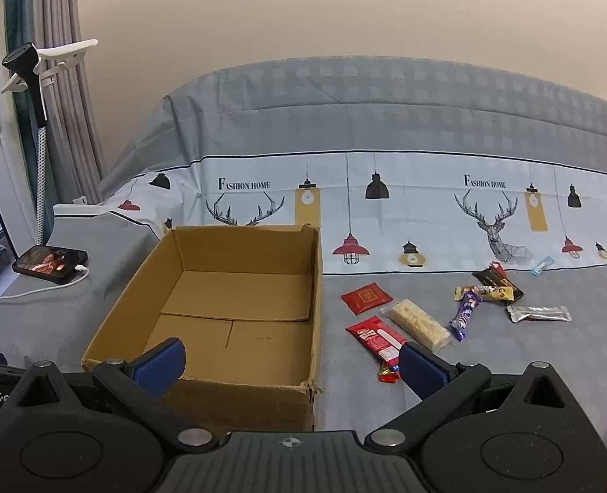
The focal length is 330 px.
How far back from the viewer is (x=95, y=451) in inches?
1.68

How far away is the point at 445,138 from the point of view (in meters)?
0.75

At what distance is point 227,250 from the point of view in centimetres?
62.7

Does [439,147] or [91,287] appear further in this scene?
[439,147]

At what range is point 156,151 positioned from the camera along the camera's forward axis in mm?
824

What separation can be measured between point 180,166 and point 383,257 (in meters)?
0.57

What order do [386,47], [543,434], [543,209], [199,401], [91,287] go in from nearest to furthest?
[543,434], [199,401], [91,287], [543,209], [386,47]

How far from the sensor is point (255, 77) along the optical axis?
0.77 m

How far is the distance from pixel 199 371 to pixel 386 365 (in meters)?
0.28

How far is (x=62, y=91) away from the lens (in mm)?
790

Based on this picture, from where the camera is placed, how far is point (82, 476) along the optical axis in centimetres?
3.5

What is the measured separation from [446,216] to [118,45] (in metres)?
1.18

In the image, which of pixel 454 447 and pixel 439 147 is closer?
pixel 454 447

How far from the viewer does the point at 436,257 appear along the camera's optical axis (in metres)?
0.69

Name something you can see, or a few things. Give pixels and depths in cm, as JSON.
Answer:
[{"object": "flat red packet", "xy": [366, 298], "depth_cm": 60.4}, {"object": "purple bar", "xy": [465, 313], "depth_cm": 51.5}, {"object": "dark bar", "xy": [492, 285], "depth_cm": 58.7}, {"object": "long red packet", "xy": [375, 337], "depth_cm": 50.0}, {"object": "silver packet", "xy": [538, 313], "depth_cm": 51.3}, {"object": "empty open cardboard box", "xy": [203, 392], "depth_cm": 32.2}]

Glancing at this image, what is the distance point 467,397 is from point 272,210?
0.74m

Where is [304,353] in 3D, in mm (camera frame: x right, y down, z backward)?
(2, 156, -460)

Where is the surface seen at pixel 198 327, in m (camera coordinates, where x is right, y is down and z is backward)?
(-0.175, 0.134, -0.515)
